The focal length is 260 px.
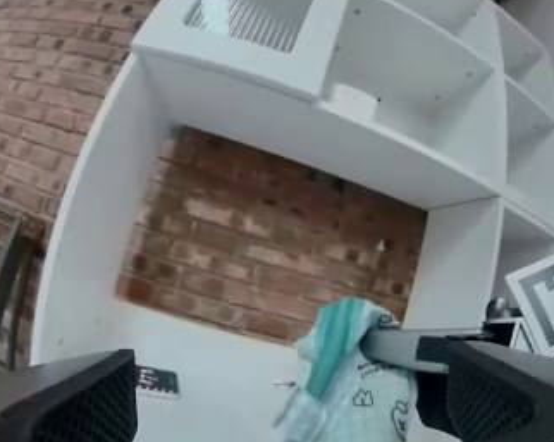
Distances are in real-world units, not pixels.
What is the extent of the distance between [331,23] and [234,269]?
1.824ft

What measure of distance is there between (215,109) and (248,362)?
0.529m

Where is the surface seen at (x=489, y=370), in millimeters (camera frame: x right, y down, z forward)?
(75, 54, 68)

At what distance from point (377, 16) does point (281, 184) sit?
1.510ft

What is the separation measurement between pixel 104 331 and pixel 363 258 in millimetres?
659

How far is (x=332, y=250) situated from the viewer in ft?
2.210

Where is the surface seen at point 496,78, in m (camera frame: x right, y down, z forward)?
(0.509, -0.339, 0.447)

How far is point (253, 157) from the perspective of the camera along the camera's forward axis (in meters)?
0.662

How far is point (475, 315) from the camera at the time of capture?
39.3 cm

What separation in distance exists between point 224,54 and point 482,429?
0.452 metres

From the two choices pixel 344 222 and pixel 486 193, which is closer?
pixel 486 193

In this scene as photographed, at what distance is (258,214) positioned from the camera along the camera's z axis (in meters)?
0.652

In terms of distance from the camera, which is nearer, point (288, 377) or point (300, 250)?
point (288, 377)

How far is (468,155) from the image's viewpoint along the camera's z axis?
0.504m

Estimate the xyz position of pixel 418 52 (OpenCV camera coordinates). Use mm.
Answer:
(334, -407, 508)

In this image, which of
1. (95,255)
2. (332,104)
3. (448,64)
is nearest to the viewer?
(332,104)

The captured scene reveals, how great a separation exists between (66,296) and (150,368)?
0.196 m

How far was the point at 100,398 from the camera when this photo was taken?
0.073 m

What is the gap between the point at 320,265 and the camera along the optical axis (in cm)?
66.6

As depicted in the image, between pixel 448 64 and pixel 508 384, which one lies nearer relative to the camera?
pixel 508 384

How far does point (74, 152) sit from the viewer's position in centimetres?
59.6

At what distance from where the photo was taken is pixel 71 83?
0.605 meters

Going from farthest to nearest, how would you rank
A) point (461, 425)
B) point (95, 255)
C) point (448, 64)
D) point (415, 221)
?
point (415, 221)
point (448, 64)
point (95, 255)
point (461, 425)
